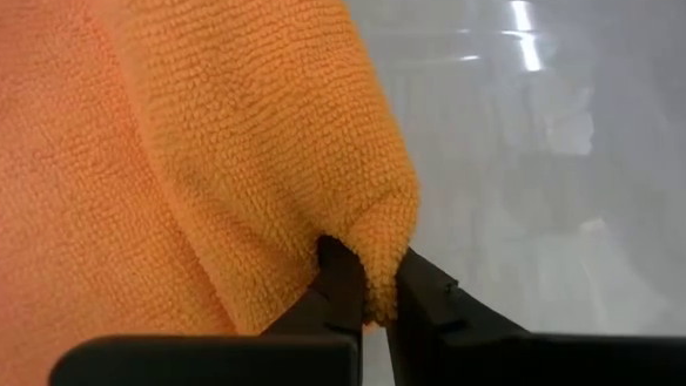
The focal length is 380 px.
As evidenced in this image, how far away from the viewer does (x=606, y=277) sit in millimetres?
151

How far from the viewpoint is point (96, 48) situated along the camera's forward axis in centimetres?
10.7

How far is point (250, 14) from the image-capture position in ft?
0.309

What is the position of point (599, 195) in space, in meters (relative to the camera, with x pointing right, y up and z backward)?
(0.107, -0.001, -0.159)

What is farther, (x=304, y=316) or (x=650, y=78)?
(x=650, y=78)

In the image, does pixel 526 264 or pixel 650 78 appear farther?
pixel 650 78

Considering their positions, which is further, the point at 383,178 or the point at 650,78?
the point at 650,78

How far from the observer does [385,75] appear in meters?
0.138

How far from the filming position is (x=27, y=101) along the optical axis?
10.1 centimetres

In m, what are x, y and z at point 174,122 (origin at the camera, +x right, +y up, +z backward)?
(-0.041, 0.017, -0.091)

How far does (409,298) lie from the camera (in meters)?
0.073

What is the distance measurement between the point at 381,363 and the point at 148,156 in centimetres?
8.9

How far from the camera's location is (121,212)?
0.101 metres

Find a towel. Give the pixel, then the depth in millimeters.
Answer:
(249,135), 95 millimeters

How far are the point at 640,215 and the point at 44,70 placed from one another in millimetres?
224

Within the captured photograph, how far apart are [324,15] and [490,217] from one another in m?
0.090

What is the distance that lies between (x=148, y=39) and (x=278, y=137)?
0.039 m

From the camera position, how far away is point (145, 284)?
0.099 metres
